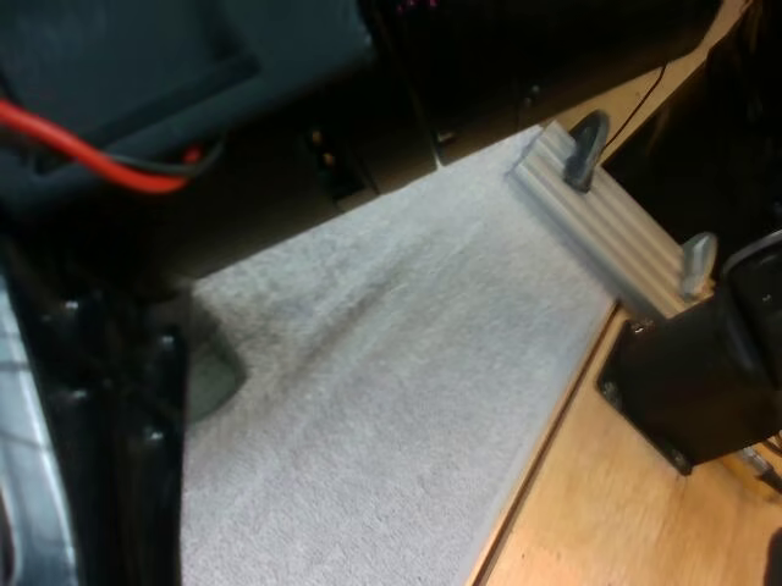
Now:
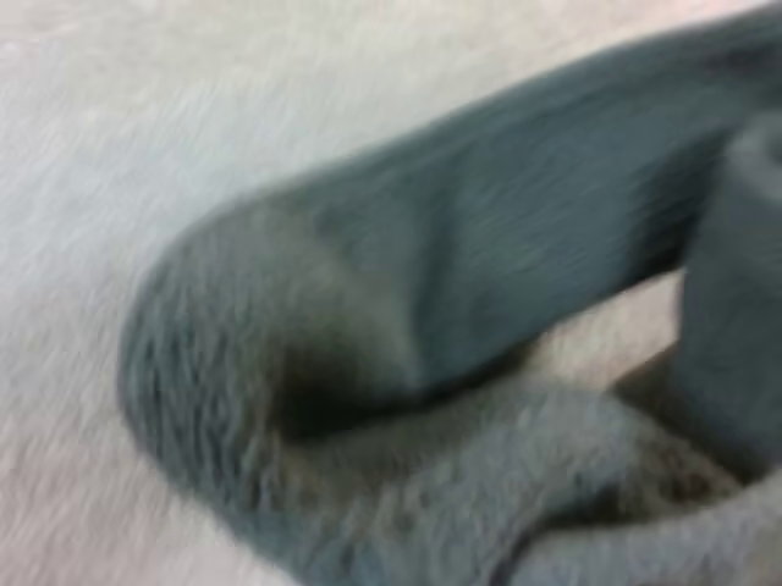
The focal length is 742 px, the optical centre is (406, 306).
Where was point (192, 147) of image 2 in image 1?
out of view
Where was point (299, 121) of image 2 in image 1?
out of view
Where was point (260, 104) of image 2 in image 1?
out of view
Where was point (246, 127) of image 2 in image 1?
out of view
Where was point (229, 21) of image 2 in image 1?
out of view
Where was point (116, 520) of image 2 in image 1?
out of view
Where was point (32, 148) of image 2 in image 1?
out of view
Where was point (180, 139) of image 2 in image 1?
out of view
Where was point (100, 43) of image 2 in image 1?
out of view
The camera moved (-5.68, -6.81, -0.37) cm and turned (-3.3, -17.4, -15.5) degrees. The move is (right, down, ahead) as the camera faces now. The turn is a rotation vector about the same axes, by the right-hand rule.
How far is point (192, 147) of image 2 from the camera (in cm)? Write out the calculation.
Match in image 1: out of view, so can't triangulate
Depth: about 32.0 cm
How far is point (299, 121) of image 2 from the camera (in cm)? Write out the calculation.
Match in image 1: out of view, so can't triangulate
Depth: about 34.1 cm
